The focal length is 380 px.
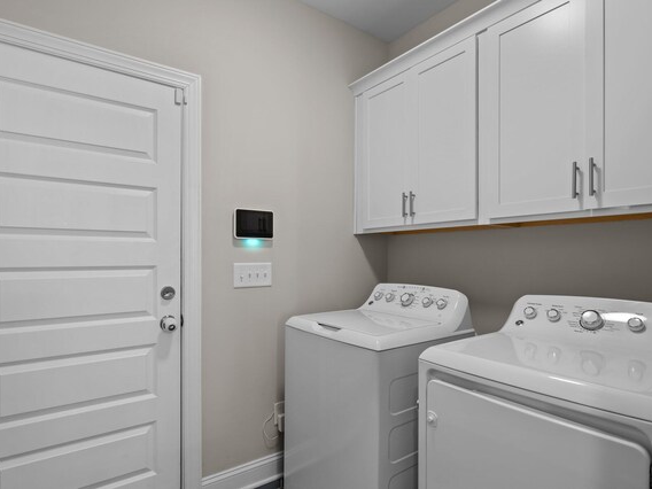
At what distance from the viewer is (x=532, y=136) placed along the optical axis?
151 centimetres

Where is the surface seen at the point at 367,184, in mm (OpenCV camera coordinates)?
(252, -362, 2287)

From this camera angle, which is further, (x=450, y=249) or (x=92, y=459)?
(x=450, y=249)

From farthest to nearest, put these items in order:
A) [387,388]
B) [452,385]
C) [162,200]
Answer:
[162,200], [387,388], [452,385]

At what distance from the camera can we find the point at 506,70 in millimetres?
1587

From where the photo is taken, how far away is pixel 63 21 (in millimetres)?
1506

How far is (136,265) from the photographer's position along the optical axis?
5.41 feet

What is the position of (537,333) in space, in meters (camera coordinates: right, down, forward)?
(0.80, 0.33, 1.43)

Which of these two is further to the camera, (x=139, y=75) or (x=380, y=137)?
(x=380, y=137)

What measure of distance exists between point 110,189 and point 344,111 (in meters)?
1.40

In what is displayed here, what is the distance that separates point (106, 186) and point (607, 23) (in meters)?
1.97

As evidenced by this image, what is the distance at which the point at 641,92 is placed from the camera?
124 centimetres

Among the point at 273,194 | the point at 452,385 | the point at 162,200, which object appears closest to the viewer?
the point at 452,385

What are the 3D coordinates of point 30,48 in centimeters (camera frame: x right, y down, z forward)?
(-111, -74, 144)

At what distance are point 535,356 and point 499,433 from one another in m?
0.26

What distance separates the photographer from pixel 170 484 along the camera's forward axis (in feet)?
5.70

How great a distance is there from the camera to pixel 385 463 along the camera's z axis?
4.58 ft

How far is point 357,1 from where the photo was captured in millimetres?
2146

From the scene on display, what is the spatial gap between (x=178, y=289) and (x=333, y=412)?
88cm

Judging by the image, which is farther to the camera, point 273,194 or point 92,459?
point 273,194

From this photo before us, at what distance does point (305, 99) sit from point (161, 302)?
1341 mm

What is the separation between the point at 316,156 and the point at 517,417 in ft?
5.41

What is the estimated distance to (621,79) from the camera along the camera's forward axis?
1277mm
